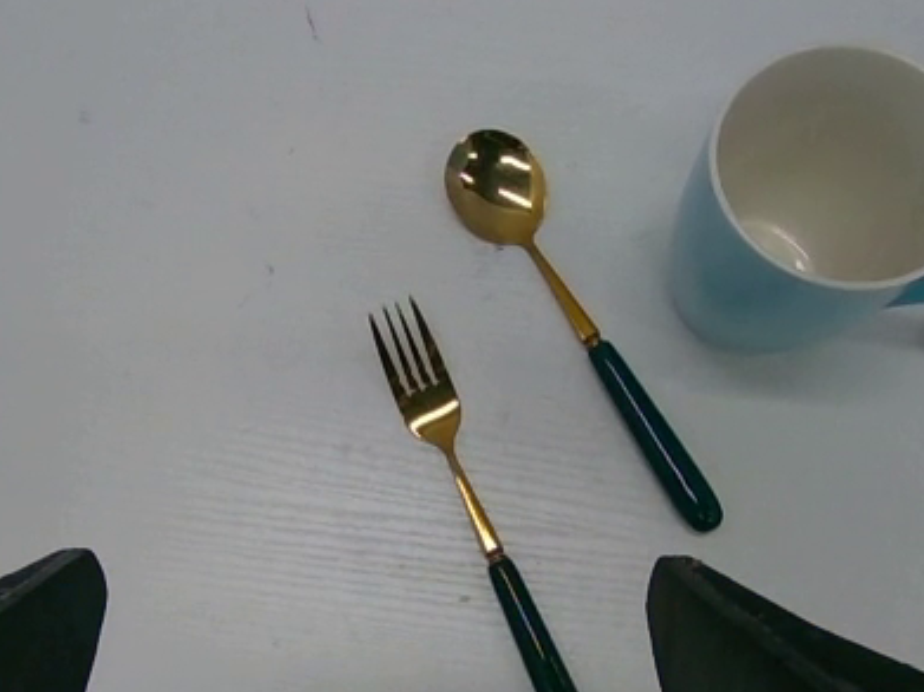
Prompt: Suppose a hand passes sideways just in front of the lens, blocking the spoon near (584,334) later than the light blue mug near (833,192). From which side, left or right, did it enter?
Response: right

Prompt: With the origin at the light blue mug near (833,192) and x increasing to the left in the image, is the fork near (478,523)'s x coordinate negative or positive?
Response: positive

